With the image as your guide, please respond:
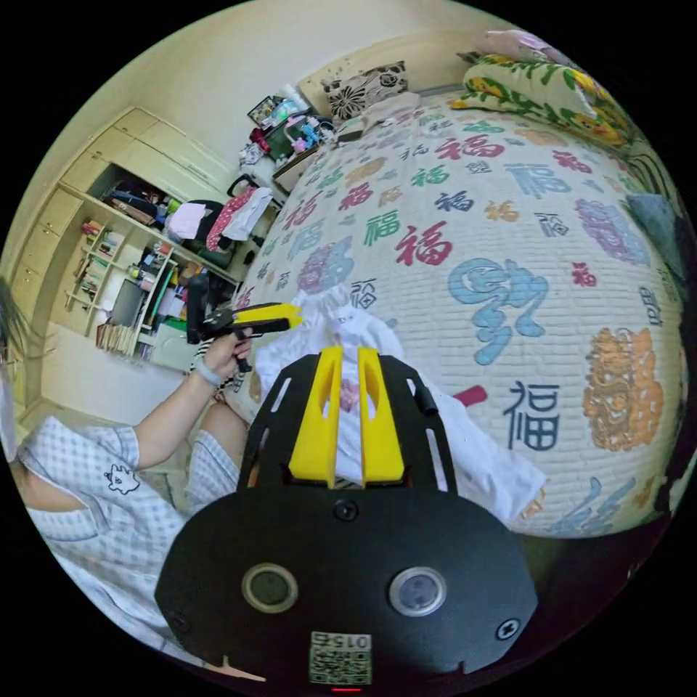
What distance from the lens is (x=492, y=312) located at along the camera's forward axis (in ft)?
0.840

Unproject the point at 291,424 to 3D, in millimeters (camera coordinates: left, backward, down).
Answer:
(23, -73, 27)

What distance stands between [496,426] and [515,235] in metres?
0.319

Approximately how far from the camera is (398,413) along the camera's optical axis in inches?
3.05

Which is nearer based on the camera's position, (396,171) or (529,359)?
(529,359)

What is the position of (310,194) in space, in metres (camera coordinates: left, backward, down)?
(0.194, -0.783, -0.753)

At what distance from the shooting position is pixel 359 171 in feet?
1.992

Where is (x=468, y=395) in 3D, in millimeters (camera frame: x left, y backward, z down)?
(-161, -250, 57)

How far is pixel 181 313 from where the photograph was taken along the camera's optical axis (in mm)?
1901

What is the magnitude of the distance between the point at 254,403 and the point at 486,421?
51.9cm

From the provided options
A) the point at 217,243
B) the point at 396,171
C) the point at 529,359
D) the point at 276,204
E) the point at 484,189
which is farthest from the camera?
the point at 276,204

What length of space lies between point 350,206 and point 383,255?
29.4 cm

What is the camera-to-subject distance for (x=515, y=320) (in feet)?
0.768

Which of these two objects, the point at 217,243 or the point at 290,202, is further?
the point at 217,243

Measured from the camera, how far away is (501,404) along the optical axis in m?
0.222

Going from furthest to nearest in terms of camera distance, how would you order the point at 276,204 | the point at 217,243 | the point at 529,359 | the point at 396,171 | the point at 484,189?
the point at 276,204 > the point at 217,243 > the point at 396,171 > the point at 484,189 > the point at 529,359

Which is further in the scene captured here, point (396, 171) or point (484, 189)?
point (396, 171)

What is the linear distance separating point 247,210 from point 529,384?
169.8 centimetres

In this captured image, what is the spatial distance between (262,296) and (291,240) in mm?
243

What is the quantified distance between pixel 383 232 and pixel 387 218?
0.054 metres

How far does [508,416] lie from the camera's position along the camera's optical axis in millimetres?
211

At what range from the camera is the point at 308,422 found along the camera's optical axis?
74mm

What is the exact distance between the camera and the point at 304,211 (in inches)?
28.71
